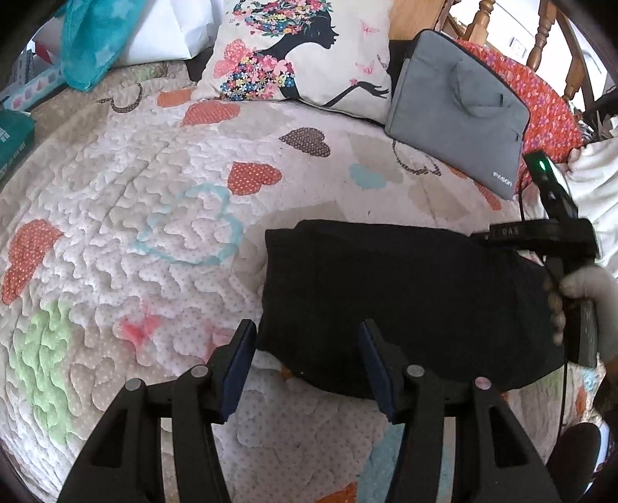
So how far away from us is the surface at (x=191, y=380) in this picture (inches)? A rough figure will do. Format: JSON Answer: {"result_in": 3}
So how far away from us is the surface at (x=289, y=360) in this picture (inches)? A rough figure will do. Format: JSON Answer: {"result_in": 5}
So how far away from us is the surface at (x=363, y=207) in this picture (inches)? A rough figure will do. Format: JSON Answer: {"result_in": 10}
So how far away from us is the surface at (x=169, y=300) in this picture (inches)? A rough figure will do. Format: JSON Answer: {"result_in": 5}
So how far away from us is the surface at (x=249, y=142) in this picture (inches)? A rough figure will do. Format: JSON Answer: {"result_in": 11}
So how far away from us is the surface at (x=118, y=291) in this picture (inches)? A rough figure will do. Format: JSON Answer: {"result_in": 5}
